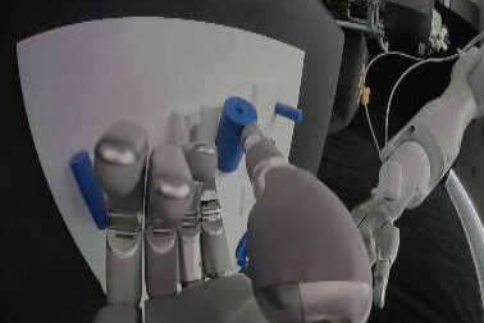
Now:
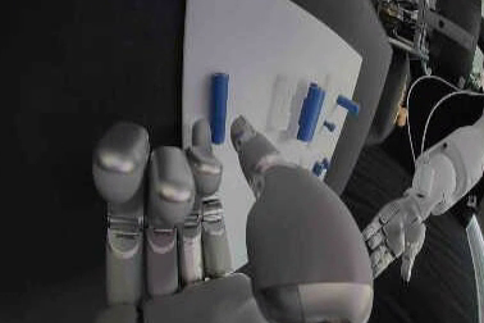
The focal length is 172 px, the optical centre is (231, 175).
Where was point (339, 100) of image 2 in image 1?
[278, 109]
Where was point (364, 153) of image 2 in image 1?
[330, 139]
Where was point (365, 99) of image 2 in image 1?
[315, 95]
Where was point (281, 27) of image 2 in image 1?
[163, 56]
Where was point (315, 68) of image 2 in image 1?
[233, 86]
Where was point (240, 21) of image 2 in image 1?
[98, 77]
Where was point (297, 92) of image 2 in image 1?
[212, 124]
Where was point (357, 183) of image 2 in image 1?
[329, 169]
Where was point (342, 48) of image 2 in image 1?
[273, 48]
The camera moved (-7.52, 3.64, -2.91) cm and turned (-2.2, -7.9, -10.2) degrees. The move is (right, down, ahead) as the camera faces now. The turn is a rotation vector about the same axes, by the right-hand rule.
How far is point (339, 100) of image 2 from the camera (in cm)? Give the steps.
Same point in image 1: (278, 109)
Lens distortion: too large to triangulate
Depth by eye ≈ 26.2 cm
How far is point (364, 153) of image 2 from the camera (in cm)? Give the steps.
Same point in image 1: (330, 139)
Lens distortion: too large to triangulate
Depth by eye ≈ 186.8 cm
